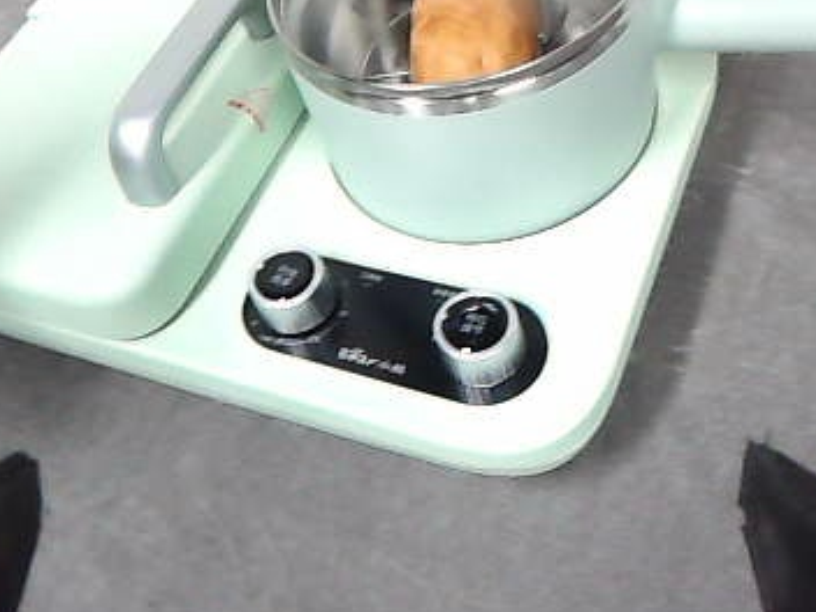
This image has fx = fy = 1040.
The orange-brown potato at [469, 22] — how far ahead of the fingertips along the approach axis? A rough figure will do. Don't use digits. -> Thirty-one centimetres
Give me the in-plane correction for aiming the gripper at the orange-brown potato at [469, 22]. A rough figure will do. Don't use digits. -> Right: three centimetres, up: zero centimetres
